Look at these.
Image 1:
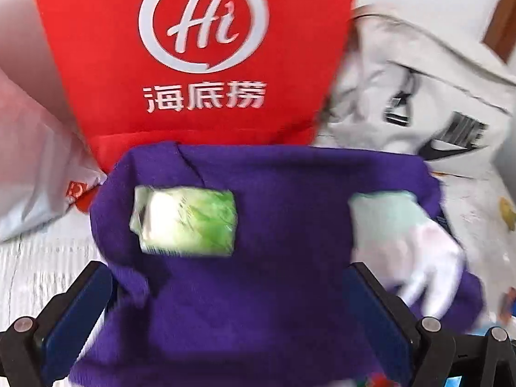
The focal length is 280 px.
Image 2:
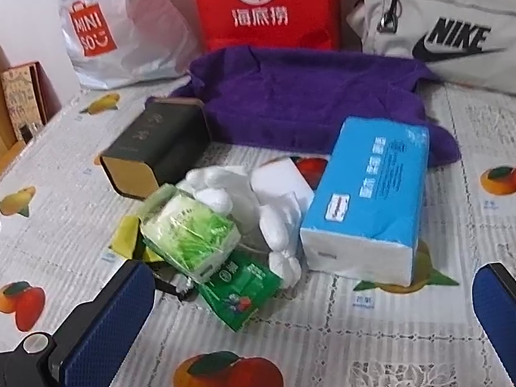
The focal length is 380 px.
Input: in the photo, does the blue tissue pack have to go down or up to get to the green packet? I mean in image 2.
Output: down
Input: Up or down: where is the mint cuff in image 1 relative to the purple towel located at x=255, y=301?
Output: up
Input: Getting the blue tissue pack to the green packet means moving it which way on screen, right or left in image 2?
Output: left
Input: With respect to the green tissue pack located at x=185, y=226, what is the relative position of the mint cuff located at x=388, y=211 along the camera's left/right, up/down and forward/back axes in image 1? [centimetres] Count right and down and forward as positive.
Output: 18, -1, 1
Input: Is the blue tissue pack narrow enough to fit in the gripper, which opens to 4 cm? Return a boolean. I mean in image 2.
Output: False
